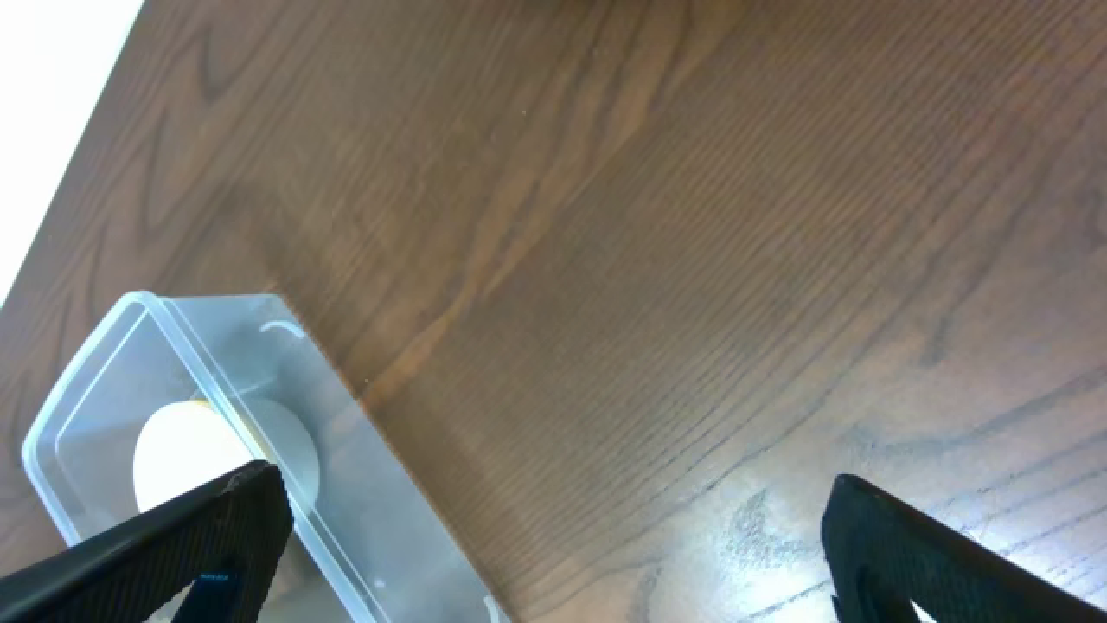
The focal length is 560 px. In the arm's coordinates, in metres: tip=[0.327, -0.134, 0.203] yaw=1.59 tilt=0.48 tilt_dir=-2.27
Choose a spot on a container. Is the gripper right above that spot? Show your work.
Container: pixel (244, 364)
Going straight down, the gripper lands at: (699, 331)
Gap right in the image ≈ -0.311 m
Gap up in the image ≈ -0.041 m
Image right, in the arm's axes = (cos(yaw), sin(yaw)) = (cos(1.59), sin(1.59)) = (-0.019, 1.000)
Image up, in the arm's axes = (-sin(yaw), cos(yaw)) = (-1.000, -0.019)
Move = gap right × image right + gap up × image up = -0.311 × (-0.019, 1.000) + (-0.041) × (-1.000, -0.019) = (0.047, -0.310) m
Target = tip + move = (0.327, -0.134) + (0.047, -0.310) = (0.374, -0.444) m
Distance to move = √(0.047² + (-0.310)²) = 0.314 m
Lined up (within 0.02 m)? 0.314 ≥ 0.02, so no
